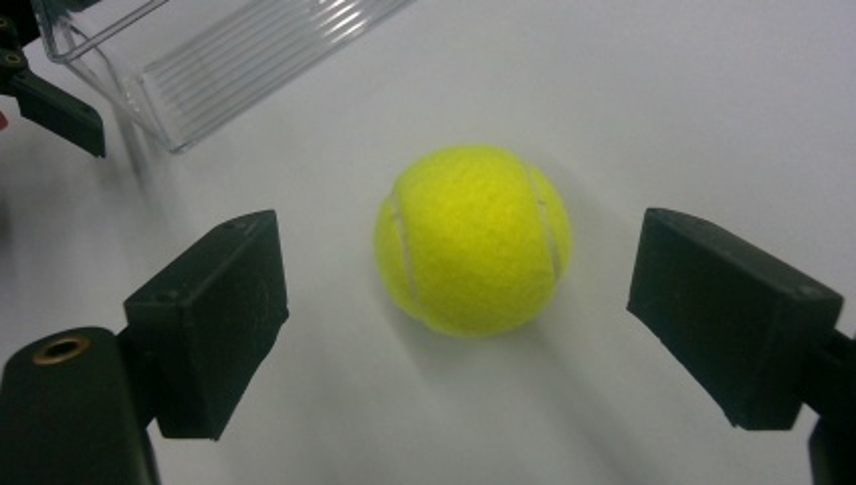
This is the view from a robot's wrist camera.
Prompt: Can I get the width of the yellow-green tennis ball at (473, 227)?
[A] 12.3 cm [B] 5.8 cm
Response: B

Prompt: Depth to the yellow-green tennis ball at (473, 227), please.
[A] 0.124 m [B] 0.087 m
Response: A

